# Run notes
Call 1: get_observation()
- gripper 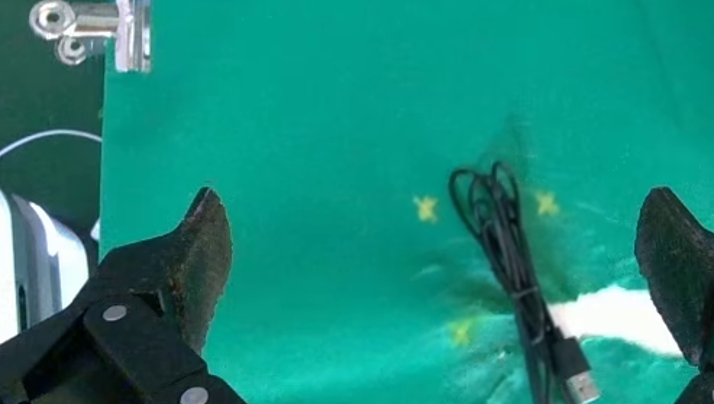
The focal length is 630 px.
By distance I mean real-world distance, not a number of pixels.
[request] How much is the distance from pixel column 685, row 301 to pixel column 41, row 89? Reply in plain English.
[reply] The distance is about 13.9 inches.
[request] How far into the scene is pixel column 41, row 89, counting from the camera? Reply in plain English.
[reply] 14.3 inches from the camera.
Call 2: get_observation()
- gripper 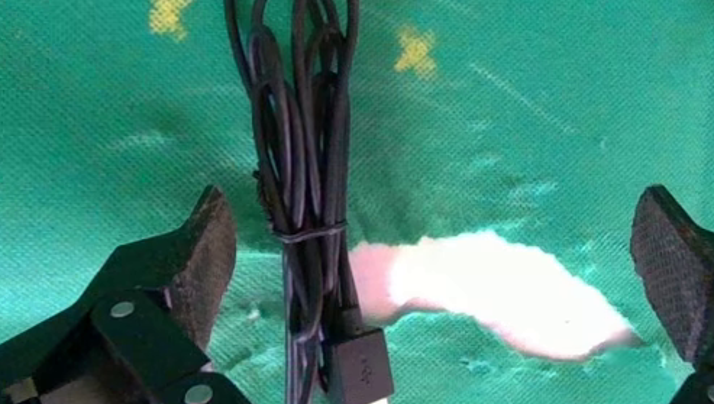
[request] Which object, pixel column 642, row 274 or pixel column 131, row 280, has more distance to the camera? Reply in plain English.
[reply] The farther one is pixel column 642, row 274.
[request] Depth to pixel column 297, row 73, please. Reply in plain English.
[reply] Estimated at 6.3 inches.
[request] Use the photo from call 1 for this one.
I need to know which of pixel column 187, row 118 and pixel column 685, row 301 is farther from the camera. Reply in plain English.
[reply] Looks like pixel column 187, row 118.
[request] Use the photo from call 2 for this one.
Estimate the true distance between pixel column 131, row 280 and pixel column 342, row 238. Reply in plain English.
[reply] Roughly 2.5 inches in a straight line.
